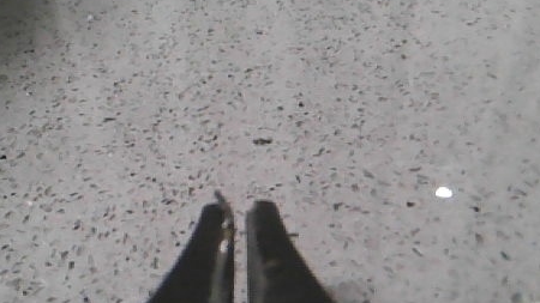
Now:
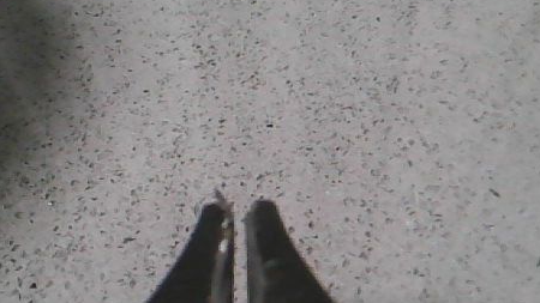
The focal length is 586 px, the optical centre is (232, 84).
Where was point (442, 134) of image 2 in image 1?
[435, 34]
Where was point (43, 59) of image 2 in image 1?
out of view
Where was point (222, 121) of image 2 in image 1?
[210, 31]
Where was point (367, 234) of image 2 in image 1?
[360, 109]
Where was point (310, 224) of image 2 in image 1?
[300, 104]
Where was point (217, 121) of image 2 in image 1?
[205, 31]
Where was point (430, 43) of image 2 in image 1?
out of view
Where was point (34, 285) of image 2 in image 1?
[4, 157]
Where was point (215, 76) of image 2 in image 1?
out of view
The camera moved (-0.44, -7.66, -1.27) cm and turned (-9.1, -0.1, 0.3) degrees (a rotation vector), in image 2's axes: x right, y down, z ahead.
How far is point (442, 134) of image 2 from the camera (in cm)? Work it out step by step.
Match in image 1: (435, 34)
Lens distortion: small
With the camera's turn undone = (435, 34) rotated by (9.1, 0.1, -0.3) degrees = (441, -63)
Shift in y = -63 - 134 = -197 px
Pixels from centre = -63 - 84 = -147 px
Depth = (focal length · move down - pixels from centre · move ahead) / shift = (586 · (-7.66) - (-147) · (-1.27)) / (-197) = (-4488.76 - 186.69) / (-197) = -4675.45 / (-197) = 23.7 cm
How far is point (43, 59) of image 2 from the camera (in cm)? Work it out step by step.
Match in image 1: out of view, so can't triangulate
Estimated depth ≈ 28.6 cm
